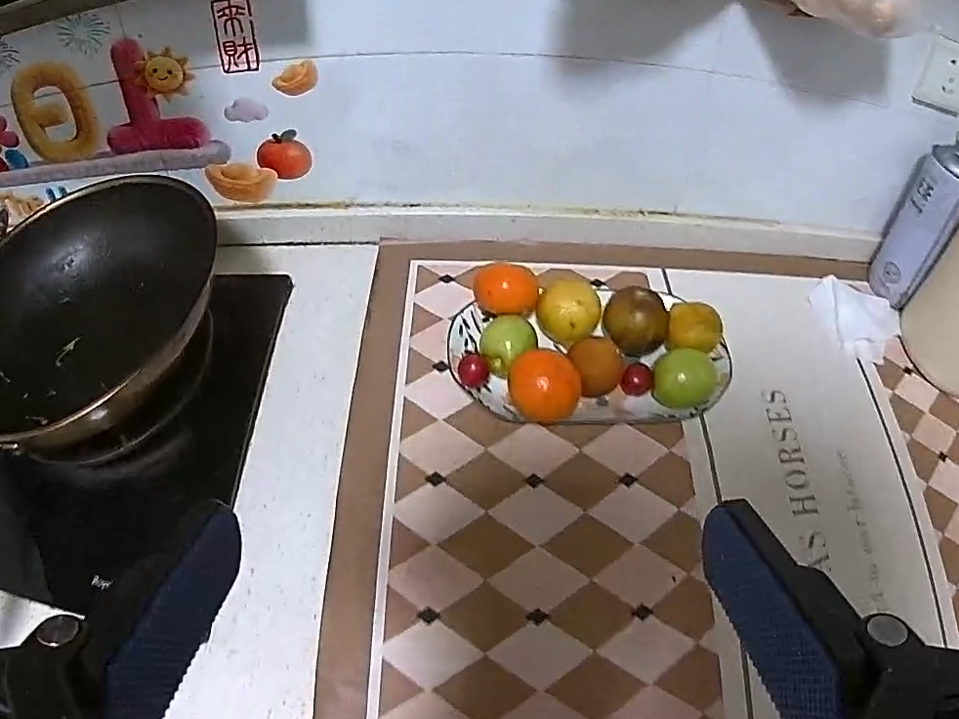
If someone who confuses left with right were asked to point at the object on the right here, which would they point at, the white tissue or the large orange at x=542, y=380?
A. the large orange
B. the white tissue

A

Wedging a spacer between the large orange at x=542, y=380 and the white tissue, should it be placed just left or right of the large orange at x=542, y=380 in the image?
A. right
B. left

A

